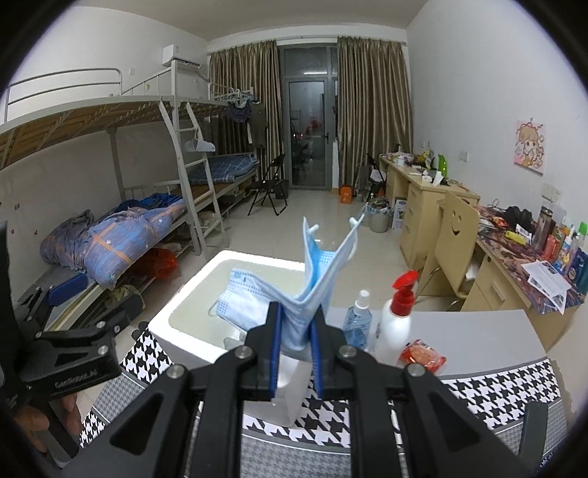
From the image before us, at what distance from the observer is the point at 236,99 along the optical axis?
2.268m

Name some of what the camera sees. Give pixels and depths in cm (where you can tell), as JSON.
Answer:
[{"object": "table", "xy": [478, 331], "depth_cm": 33.9}, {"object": "clear blue spray bottle", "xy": [357, 324]}, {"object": "white foam box", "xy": [191, 291], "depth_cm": 26.3}, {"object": "small red packet", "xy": [423, 357], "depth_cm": 30.0}, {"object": "white bottle", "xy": [397, 324], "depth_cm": 23.3}]

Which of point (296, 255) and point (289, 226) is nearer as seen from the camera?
point (296, 255)

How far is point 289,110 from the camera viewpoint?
320.8 centimetres

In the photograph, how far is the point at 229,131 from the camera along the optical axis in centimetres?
334.4

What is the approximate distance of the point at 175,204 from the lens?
1.630m

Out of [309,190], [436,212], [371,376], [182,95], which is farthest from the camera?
[309,190]

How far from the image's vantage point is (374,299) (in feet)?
4.948

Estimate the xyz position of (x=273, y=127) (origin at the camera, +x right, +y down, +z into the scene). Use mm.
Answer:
(-335, -1970, 3231)

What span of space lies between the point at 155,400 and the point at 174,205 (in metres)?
1.858

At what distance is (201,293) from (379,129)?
3609 millimetres

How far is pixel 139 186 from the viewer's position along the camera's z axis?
6.015 feet

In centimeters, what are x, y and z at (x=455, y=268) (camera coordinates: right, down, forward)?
(79.0, 8.8, 89.6)

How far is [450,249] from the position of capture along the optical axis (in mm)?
958

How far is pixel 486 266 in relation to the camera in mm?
672

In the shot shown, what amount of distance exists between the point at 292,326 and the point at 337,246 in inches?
81.57

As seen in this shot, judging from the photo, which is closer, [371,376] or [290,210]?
[371,376]

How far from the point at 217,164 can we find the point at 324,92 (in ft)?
6.761
